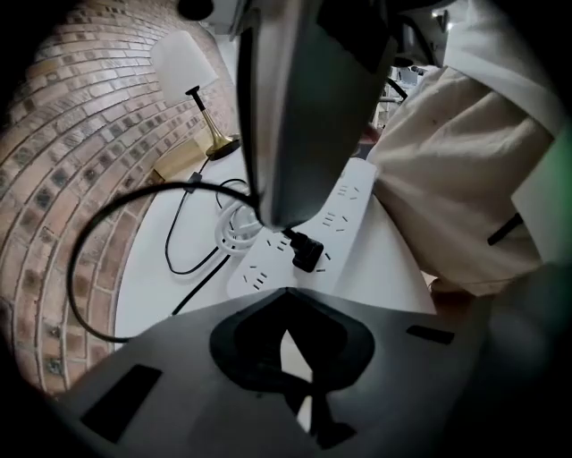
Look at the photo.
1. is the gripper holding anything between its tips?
no, nothing that i can see
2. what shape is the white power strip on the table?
it's a long, flat rectangle with rounded corners.
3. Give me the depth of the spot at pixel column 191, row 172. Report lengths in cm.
~38.6 cm
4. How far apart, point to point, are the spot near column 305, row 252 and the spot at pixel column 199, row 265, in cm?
~15.4 cm
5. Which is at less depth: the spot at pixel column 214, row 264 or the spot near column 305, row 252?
The spot near column 305, row 252
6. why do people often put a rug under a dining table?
it helps protect the floor from scratches when chairs get moved around.
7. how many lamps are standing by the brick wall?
just one
